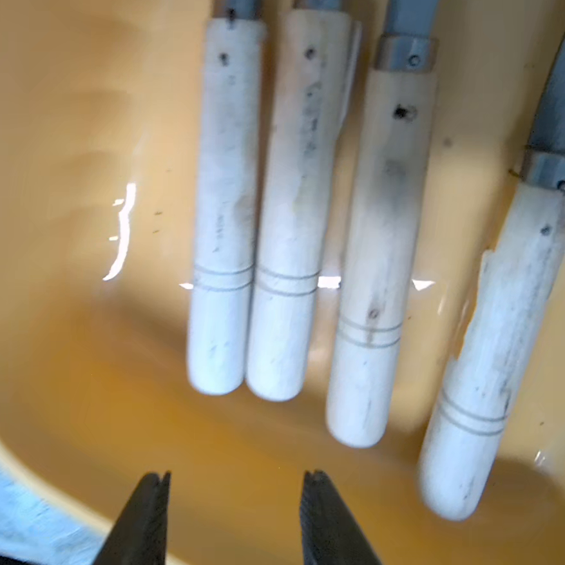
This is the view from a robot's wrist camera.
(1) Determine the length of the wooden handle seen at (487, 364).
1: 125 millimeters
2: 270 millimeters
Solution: 1: 125 millimeters
